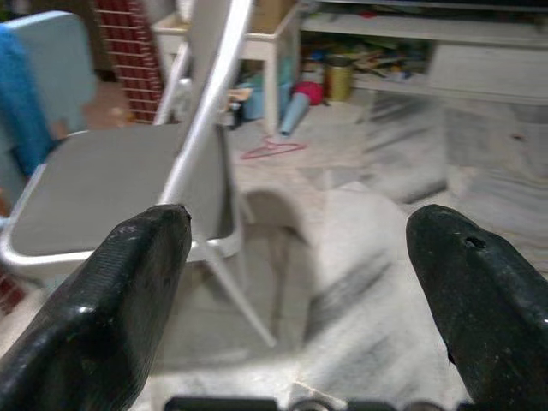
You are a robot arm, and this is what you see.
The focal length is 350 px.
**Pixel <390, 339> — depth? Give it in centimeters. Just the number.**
82.2

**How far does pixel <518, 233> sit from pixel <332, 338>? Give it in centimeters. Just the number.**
65.8

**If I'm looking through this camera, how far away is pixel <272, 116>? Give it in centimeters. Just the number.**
137.6

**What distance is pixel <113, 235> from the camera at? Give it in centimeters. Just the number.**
7.2

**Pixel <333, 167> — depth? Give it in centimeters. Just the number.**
126.4

